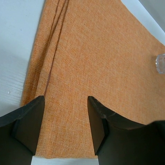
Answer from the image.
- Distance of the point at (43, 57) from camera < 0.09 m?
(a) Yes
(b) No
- (b) No
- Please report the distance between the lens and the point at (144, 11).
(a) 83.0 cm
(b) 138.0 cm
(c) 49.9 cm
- (c) 49.9 cm
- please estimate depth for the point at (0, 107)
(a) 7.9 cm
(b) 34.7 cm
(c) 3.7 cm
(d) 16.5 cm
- (d) 16.5 cm
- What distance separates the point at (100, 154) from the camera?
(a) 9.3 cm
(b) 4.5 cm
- (a) 9.3 cm
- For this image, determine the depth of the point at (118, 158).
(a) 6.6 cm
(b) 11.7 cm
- (a) 6.6 cm
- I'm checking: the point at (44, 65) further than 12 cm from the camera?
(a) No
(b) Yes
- (b) Yes
